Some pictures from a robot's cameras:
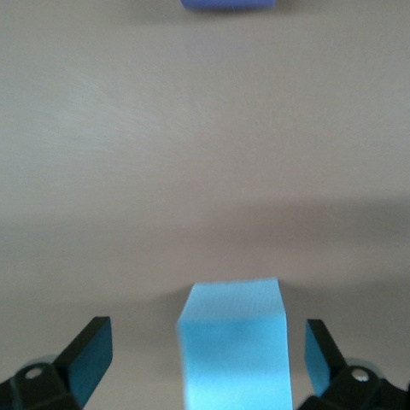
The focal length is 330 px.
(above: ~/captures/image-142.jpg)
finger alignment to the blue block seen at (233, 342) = Right 11 millimetres and down 11 millimetres.
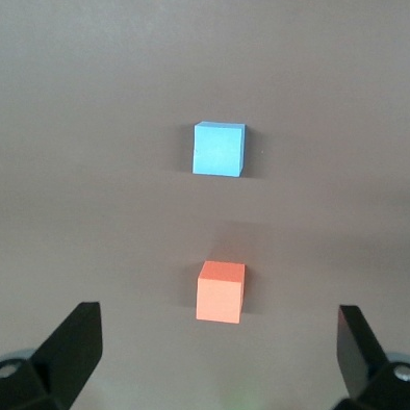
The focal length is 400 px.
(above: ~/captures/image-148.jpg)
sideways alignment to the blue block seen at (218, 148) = Left 24 millimetres.
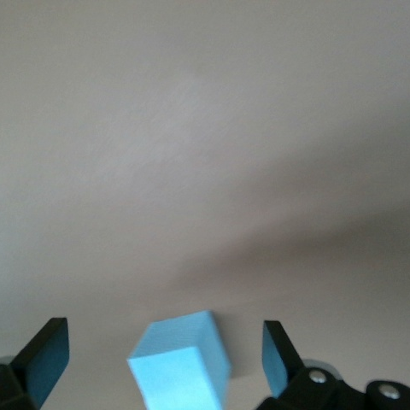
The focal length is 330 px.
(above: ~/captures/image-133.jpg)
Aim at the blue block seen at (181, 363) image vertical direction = Down.
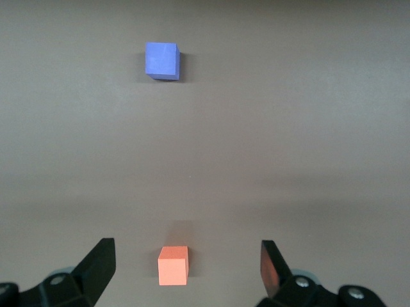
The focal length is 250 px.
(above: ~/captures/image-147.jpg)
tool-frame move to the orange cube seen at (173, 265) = Left 57 millimetres, down 226 millimetres and forward 353 millimetres.
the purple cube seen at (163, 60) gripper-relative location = Left 70 millimetres, up 202 millimetres and forward 339 millimetres.
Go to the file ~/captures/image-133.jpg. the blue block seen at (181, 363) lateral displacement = Right 5 millimetres.
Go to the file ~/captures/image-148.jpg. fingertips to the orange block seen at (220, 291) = 399 millimetres.
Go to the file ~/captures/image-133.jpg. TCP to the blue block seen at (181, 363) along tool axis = 67 millimetres.
